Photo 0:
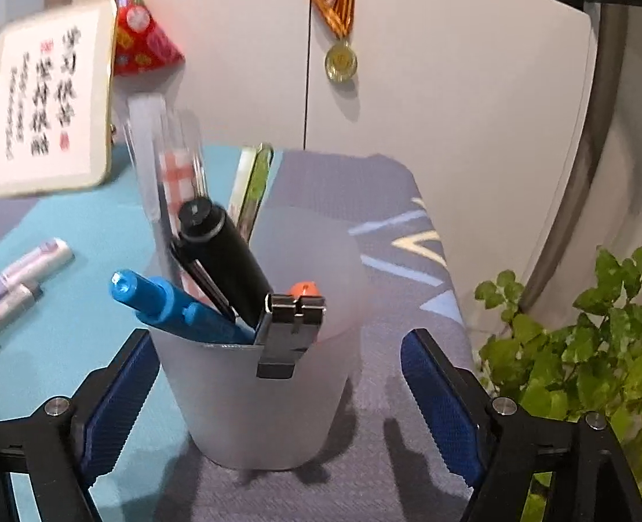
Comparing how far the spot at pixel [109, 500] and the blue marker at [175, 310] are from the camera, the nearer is the blue marker at [175, 310].
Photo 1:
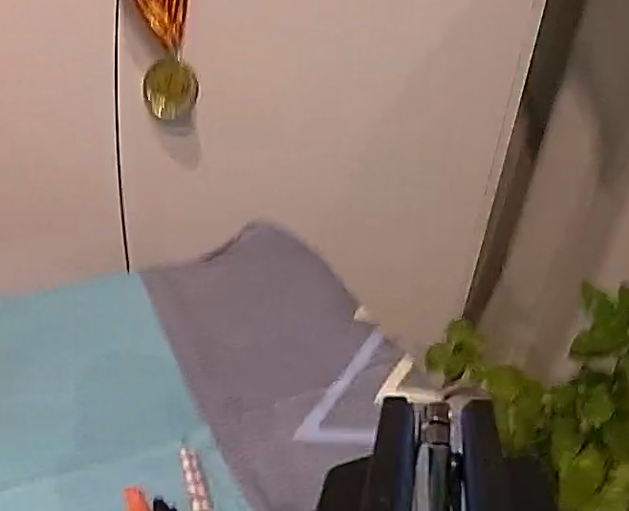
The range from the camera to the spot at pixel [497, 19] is 679 mm.
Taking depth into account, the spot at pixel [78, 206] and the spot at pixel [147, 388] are 311 mm apart.
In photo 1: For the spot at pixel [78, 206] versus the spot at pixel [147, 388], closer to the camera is the spot at pixel [147, 388].
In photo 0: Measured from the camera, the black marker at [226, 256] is 70 mm away.
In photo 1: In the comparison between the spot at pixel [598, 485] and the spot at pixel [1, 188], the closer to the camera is the spot at pixel [598, 485].
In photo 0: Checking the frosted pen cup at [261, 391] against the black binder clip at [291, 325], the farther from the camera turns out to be the frosted pen cup.
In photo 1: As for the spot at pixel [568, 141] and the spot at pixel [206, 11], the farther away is the spot at pixel [568, 141].
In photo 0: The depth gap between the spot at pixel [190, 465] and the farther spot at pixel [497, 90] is 377 mm.
